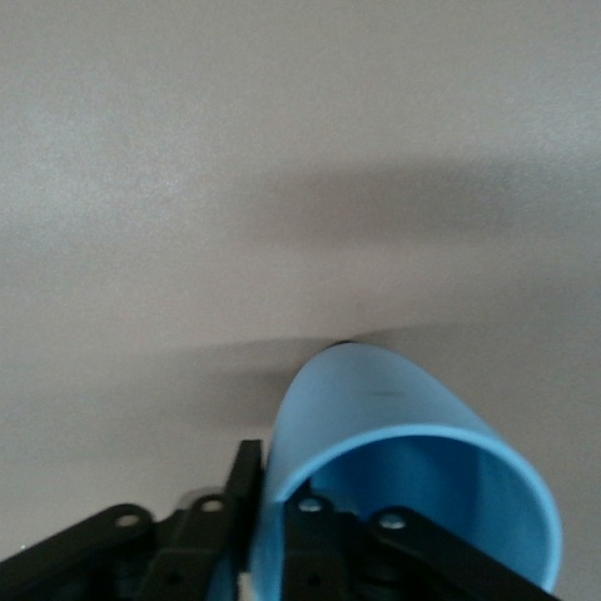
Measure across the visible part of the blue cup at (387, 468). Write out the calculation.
True size ≈ 7.1 cm
Endpoints: (266, 473), (529, 464)
Size in pixels = sqrt((529 - 266)^2 + (473 - 464)^2) = 263 px
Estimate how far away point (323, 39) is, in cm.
18.0
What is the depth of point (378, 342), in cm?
20.9
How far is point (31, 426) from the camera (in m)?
0.213
